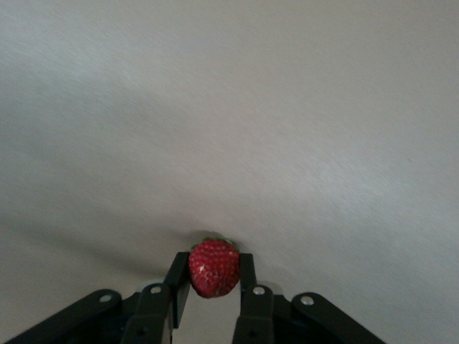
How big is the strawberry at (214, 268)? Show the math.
Actual span ≈ 3.0 cm
Opposite edges: (214, 239), (214, 297)
Apparent span = 297 - 239 = 58 px
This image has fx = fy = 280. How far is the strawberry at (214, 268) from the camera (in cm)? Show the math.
Depth = focal length · actual span / apparent span = 280 · 3.0 / 58 = 14.5 cm
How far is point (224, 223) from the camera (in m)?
0.162
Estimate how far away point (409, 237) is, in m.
0.171
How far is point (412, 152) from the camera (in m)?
0.167
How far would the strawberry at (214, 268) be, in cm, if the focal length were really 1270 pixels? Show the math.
Depth = focal length · actual span / apparent span = 1270 · 3.0 / 58 = 65.7 cm
